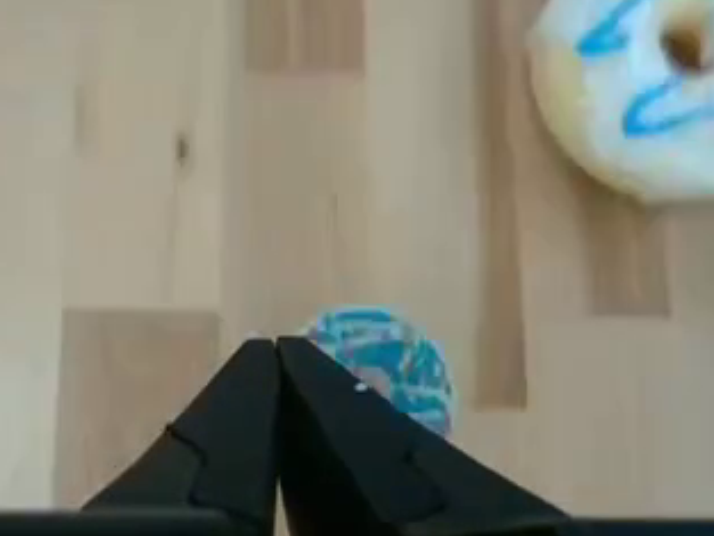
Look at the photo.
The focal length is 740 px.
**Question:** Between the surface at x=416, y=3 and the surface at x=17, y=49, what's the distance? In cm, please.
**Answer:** Somewhere around 13 cm.

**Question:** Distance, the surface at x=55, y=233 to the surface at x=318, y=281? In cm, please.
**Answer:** I'd say 8 cm.

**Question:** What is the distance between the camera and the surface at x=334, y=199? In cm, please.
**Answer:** About 22 cm from the camera.

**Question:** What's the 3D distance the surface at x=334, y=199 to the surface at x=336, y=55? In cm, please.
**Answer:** Just about 5 cm.

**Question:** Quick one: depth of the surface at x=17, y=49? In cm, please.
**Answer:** Close to 22 cm.

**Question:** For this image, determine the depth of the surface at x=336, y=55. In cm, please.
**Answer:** I'd say 23 cm.

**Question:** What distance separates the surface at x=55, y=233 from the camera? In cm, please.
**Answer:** About 21 cm.

